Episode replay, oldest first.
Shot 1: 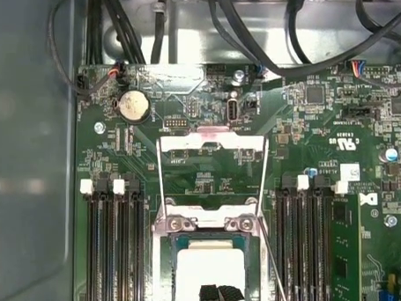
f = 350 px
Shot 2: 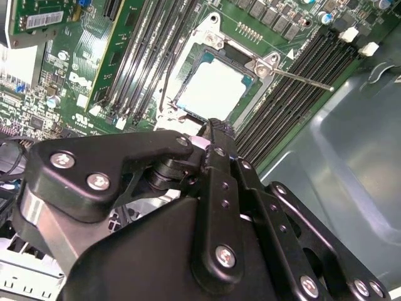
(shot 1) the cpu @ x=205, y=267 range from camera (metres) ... 0.22
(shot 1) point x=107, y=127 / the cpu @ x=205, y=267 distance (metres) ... 0.11
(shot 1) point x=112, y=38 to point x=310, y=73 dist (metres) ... 0.14
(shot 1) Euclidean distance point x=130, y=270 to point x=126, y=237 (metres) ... 0.02
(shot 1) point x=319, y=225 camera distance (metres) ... 0.23
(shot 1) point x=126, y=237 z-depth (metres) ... 0.23
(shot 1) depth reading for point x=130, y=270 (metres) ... 0.23
